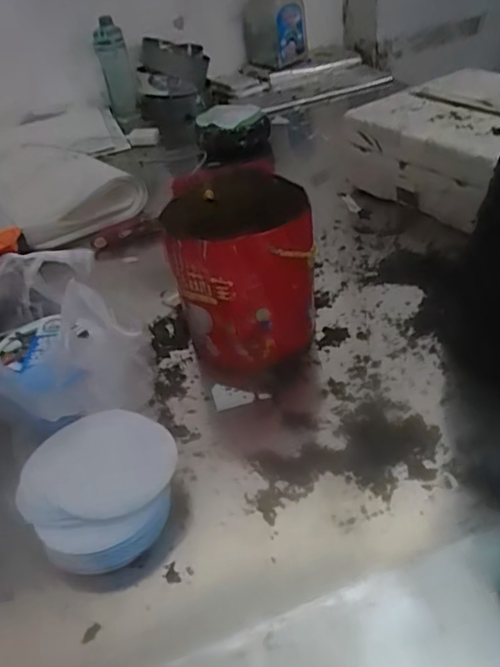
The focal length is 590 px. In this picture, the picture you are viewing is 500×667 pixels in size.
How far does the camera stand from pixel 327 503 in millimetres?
563

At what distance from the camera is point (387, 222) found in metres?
0.927

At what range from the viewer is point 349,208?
967 millimetres

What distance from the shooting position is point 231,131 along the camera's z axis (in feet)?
3.831

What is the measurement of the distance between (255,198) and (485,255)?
272 millimetres

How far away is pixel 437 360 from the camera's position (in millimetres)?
696

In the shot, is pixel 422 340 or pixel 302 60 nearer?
pixel 422 340

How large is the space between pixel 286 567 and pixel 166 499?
0.429 feet

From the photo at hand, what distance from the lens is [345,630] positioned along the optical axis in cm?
46.6

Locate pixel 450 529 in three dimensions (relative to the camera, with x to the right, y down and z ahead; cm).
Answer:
(18.0, 17.6, 52.3)

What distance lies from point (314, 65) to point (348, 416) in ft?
3.904

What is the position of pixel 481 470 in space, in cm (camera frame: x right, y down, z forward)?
(22.7, 13.4, 57.3)

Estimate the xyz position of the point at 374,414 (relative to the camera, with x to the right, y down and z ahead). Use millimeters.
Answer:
(136, 89, 643)

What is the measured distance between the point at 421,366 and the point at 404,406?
0.219 ft

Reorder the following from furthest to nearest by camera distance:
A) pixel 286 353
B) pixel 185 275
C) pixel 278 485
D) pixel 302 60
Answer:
1. pixel 302 60
2. pixel 286 353
3. pixel 185 275
4. pixel 278 485

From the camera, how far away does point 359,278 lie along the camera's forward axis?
826 millimetres

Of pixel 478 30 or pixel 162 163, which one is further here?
pixel 478 30

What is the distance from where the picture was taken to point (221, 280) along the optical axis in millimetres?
630

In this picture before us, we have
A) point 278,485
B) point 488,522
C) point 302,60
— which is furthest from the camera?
point 302,60

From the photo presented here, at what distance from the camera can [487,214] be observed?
0.599m

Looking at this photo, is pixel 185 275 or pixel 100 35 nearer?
pixel 185 275

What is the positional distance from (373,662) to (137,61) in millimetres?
1301
